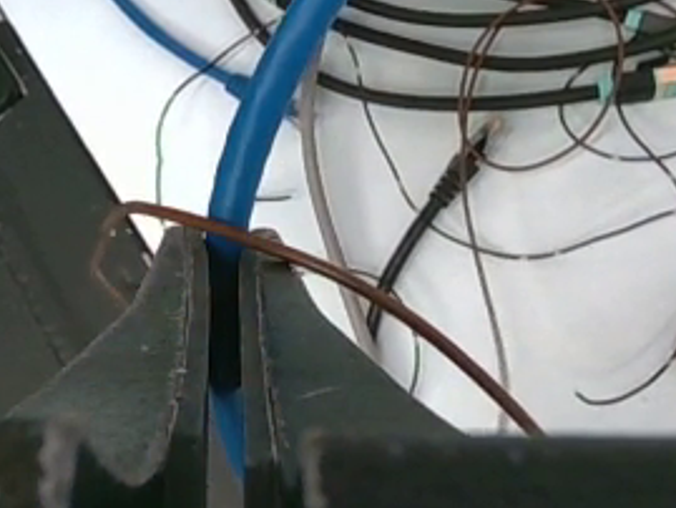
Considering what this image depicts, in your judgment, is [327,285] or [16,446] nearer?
[16,446]

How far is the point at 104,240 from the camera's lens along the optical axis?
0.425 metres

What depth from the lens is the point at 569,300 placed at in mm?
398

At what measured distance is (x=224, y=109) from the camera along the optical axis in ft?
1.438

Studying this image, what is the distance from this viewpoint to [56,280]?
1.464 feet

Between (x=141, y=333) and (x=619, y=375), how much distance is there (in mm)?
321

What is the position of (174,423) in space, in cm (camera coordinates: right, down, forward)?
(-1.3, 1.3, 7.7)

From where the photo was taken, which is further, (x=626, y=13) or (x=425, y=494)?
(x=626, y=13)

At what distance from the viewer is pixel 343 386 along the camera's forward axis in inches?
3.41

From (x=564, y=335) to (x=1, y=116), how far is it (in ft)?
0.905

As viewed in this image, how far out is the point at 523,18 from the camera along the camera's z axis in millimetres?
398

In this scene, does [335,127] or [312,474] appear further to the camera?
[335,127]

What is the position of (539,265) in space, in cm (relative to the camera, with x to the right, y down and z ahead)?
(7.8, 0.3, 40.2)

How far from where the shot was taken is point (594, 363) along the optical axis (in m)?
0.395

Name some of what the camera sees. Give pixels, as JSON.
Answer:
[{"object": "thin brown wire", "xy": [182, 217]}]

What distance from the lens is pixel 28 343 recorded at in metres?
0.446

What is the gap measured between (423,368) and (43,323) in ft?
0.566

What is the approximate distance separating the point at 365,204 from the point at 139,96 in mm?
120
